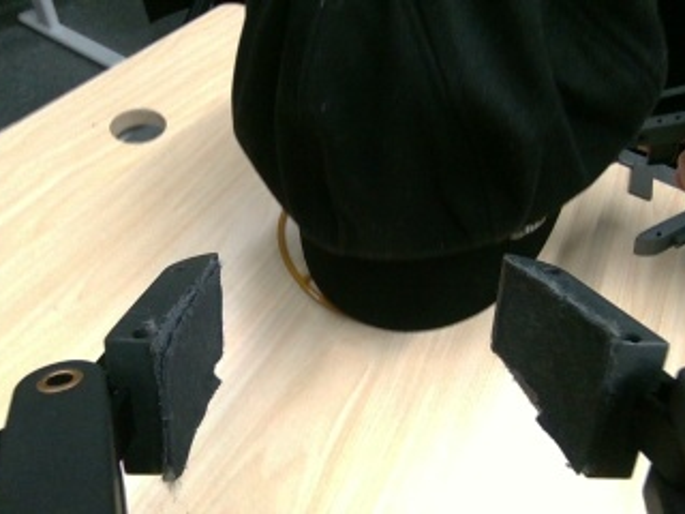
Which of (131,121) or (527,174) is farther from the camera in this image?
(131,121)

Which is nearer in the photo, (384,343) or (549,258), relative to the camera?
(384,343)

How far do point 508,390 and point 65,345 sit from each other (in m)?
0.296

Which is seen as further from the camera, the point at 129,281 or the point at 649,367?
the point at 129,281

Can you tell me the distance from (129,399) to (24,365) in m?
0.275

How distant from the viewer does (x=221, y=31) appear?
1.758 feet

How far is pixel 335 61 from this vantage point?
17.3cm

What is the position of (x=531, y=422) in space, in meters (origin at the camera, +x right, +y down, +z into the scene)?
(0.124, 0.109, 0.311)

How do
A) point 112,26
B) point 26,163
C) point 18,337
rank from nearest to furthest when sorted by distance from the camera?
1. point 18,337
2. point 26,163
3. point 112,26

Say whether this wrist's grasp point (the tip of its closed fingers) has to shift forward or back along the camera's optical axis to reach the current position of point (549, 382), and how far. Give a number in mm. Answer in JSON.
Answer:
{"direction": "back", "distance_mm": 29}

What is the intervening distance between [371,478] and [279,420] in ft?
0.211

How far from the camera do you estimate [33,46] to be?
5.090 ft

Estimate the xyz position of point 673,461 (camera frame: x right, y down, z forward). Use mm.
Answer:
(45, 28, 65)

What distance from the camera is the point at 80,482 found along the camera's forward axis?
0.150 ft

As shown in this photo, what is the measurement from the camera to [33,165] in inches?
14.79

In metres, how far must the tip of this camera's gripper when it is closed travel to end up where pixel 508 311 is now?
0.035

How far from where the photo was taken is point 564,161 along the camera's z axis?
18.4cm

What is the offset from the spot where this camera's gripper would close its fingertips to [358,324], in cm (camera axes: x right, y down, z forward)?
(0.7, 4.1, 22.0)

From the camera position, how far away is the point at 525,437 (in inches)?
11.97

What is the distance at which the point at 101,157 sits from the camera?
1.287 feet

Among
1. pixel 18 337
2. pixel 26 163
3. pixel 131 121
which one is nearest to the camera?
pixel 18 337

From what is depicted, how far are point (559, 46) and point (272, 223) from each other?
251 millimetres

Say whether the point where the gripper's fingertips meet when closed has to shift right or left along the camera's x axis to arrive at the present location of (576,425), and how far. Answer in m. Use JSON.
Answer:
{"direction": "right", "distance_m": 0.034}

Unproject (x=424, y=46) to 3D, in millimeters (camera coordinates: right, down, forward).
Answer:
(29, -74, 164)

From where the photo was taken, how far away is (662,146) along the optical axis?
35.0cm

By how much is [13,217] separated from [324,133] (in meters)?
0.294

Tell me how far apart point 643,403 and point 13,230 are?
0.396 meters
